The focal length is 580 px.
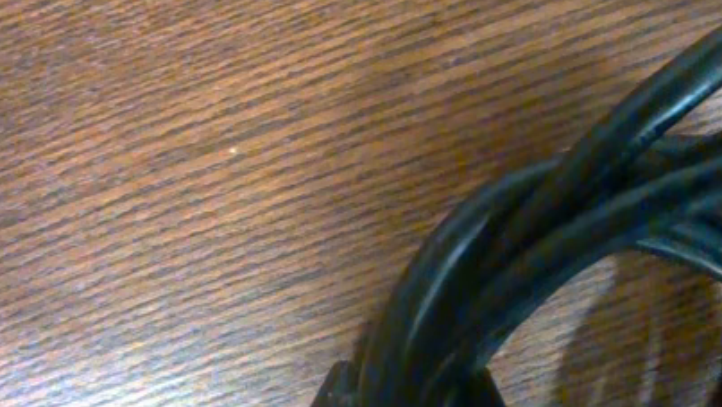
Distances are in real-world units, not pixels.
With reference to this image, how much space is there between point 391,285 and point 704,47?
0.197ft

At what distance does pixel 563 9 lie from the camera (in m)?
0.091

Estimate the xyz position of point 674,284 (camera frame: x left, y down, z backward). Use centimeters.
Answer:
(-5.3, 1.4, -9.3)

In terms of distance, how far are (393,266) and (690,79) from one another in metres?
0.054

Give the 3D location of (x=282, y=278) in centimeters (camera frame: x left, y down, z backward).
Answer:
(1.3, 1.3, -10.1)

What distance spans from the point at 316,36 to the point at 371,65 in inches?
0.41

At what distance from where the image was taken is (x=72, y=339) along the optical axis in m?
0.105

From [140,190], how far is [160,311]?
21 millimetres

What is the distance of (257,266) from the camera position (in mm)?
101

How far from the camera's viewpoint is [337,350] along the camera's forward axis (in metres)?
0.101

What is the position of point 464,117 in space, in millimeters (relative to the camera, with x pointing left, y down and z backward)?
(-17, -14, -95)

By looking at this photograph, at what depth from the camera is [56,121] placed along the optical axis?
10.2cm

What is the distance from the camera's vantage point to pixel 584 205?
8.0 centimetres

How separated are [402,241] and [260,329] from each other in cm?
2.8

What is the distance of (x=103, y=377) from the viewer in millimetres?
106

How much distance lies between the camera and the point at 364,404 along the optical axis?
81mm

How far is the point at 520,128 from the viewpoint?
0.308 ft

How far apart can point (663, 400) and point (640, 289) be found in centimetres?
2.0
